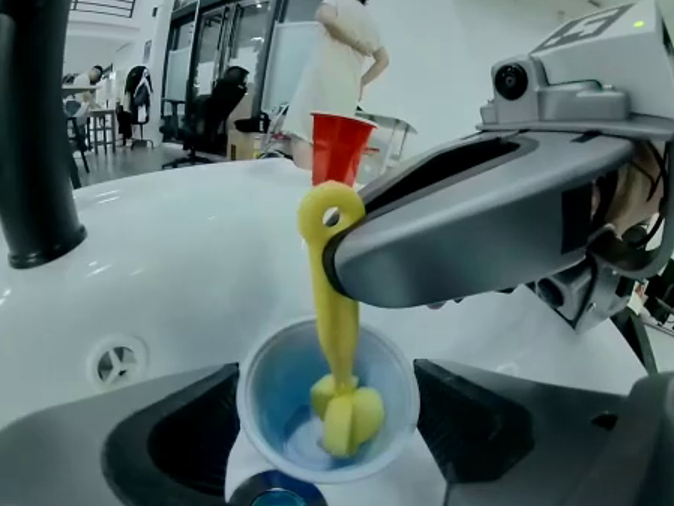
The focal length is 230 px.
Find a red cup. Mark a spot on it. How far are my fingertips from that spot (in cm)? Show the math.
Where the fingertips would meet: at (344, 361), depth ≈ 11.0 cm
Red cup: at (340, 147), depth ≈ 21.5 cm
Ahead = object depth - fingertip depth = 21.5 - 11.0 = 10.5 cm
Right of the fingertips ≈ 0.4 cm
Down from the fingertips ≈ -16.4 cm
Total distance = √(ahead² + right² + down²) = √(10.5² + 0.4² + (-16.4)²) = 19.5 cm
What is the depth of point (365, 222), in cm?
6.4
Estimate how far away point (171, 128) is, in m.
1.815
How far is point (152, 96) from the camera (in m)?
3.161
